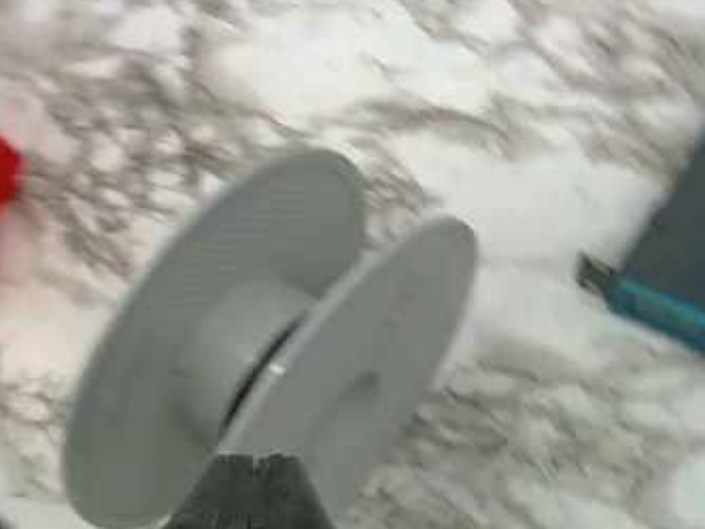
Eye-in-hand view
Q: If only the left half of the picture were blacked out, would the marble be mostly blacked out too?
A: No.
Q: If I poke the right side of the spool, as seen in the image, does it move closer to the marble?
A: No.
